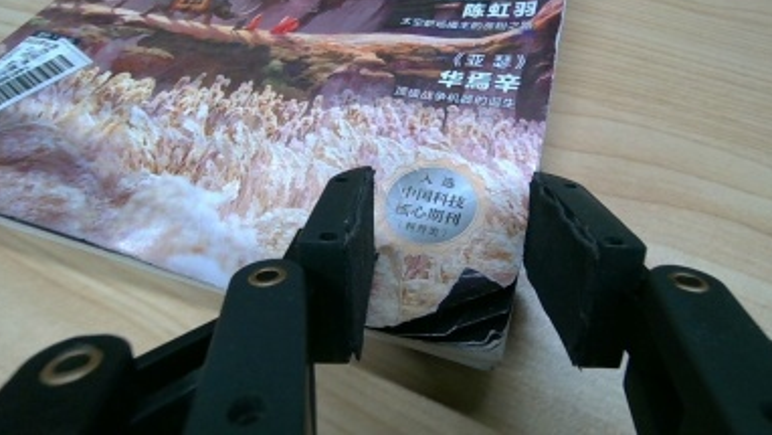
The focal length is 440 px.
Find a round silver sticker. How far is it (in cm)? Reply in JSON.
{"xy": [433, 205], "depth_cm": 10.2}
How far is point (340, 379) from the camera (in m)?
0.103
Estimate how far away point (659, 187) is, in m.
0.134
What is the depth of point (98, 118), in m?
0.132
